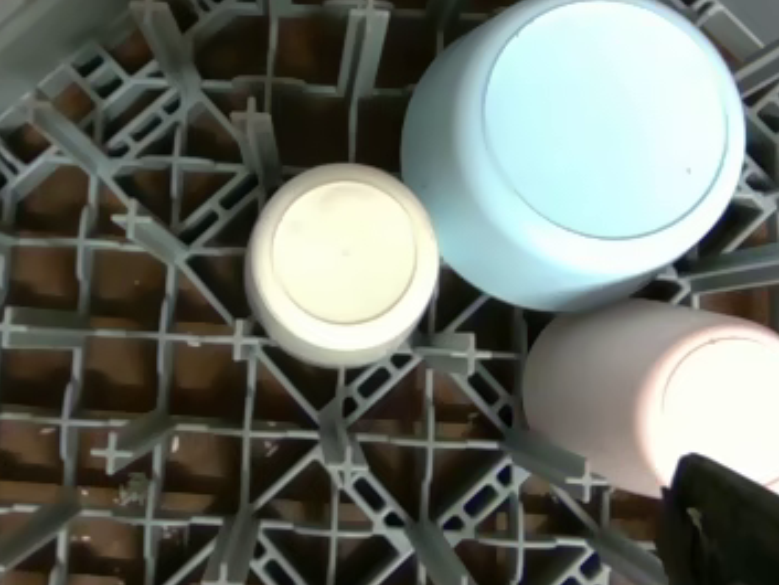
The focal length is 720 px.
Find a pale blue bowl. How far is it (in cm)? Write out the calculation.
Position in the image: (572, 146)
Edge pixels: (490, 20), (657, 270)
Size in the image = √((657 - 490)² + (270 - 20)²) = 301 px
True size ≈ 9.9 cm
Depth = focal length · true size / size in the image = 720 · 9.9 / 301 = 23.7 cm
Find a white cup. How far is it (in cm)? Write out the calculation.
Position in the image: (343, 263)
Edge pixels: (270, 203), (413, 328)
Size in the image = √((413 - 270)² + (328 - 203)²) = 190 px
True size ≈ 5.9 cm
Depth = focal length · true size / size in the image = 720 · 5.9 / 190 = 22.4 cm
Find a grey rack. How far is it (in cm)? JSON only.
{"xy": [38, 310], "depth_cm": 32.3}
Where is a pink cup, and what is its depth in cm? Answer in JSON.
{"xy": [674, 405], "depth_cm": 21.8}
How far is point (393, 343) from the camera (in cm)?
23.2
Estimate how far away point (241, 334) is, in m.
0.304
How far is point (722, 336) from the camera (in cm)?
21.7
